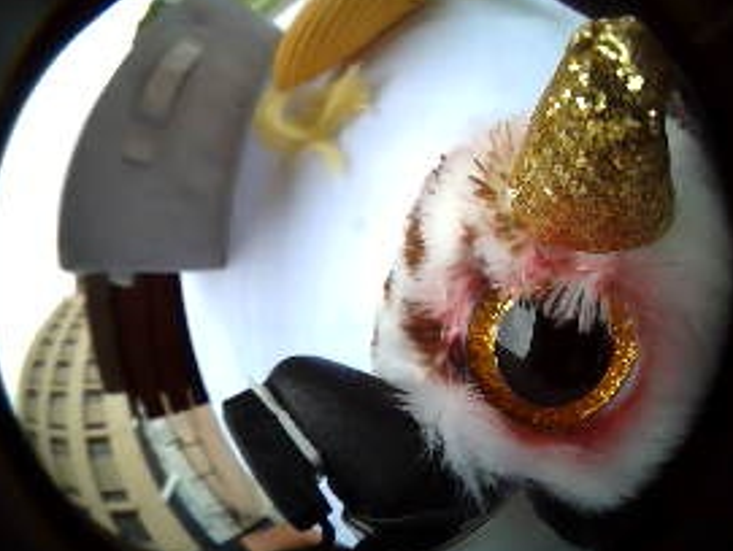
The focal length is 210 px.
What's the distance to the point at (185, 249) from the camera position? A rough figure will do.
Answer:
11 centimetres.
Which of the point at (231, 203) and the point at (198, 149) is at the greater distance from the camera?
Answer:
The point at (231, 203).
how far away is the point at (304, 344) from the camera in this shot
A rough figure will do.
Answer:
12 centimetres.
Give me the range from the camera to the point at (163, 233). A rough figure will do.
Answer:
10 centimetres.
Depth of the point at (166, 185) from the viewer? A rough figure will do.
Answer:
9 centimetres.
